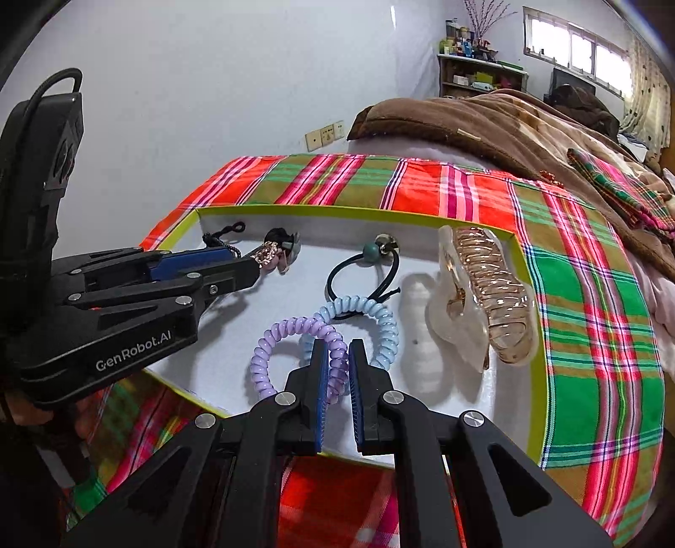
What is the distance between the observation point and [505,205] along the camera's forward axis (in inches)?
8.45

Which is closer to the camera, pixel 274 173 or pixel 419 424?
pixel 419 424

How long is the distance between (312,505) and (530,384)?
0.121 m

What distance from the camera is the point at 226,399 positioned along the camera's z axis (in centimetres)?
13.0

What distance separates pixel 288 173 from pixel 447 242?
0.748 ft

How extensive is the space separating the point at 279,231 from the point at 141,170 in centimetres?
72.5

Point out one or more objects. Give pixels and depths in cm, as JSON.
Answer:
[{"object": "green bead", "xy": [371, 253], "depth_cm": 17.9}]

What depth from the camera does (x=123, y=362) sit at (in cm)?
6.3

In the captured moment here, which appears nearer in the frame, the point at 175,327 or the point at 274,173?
the point at 175,327

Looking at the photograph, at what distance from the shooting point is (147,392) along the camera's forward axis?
0.450 ft

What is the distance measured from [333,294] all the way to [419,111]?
392 mm

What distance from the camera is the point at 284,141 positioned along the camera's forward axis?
92.1cm

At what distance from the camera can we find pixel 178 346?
3.36 inches

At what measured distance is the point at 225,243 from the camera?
0.732 ft

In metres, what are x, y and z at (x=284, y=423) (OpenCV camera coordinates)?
(-0.015, 0.042, 0.069)

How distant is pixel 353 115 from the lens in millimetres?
1112

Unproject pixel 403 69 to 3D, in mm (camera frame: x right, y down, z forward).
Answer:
(426, -1345, 1171)
